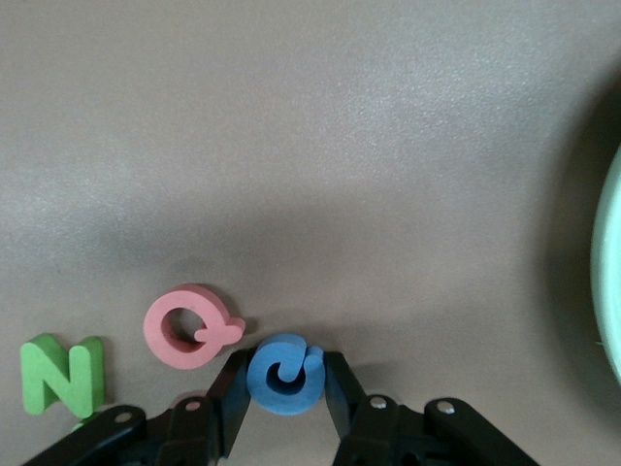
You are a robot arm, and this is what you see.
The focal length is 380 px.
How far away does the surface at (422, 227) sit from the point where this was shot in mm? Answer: Approximately 144 millimetres
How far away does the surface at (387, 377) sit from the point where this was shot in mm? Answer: Approximately 153 millimetres
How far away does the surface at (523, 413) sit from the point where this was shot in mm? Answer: Approximately 152 millimetres
